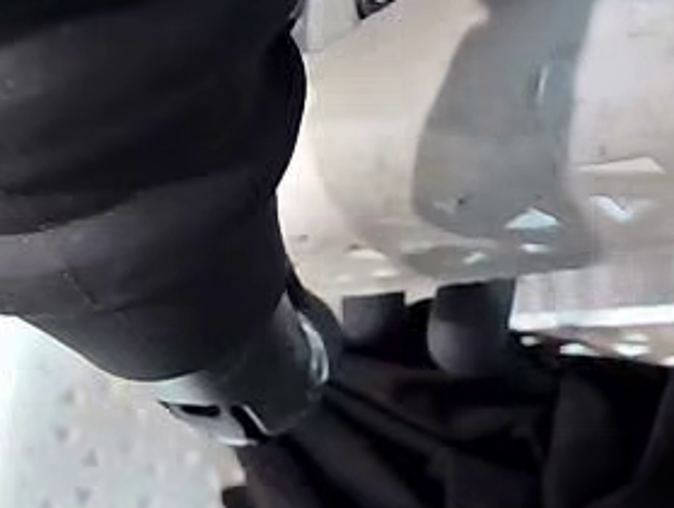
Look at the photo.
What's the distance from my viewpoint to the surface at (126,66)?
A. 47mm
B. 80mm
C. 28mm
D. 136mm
A. 47mm
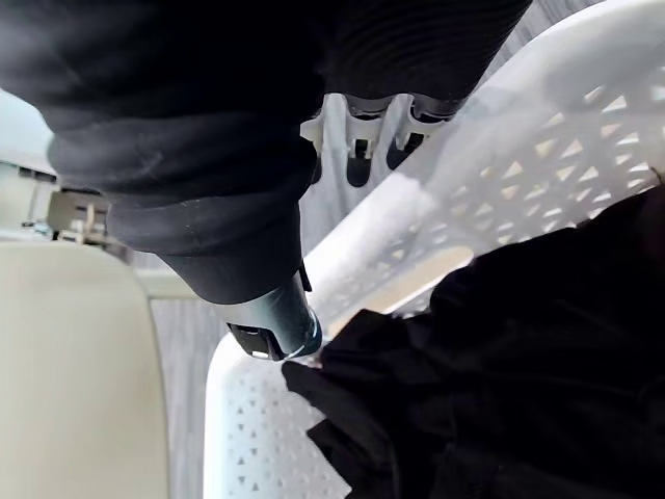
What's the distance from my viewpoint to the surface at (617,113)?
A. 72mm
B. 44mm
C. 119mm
C. 119mm
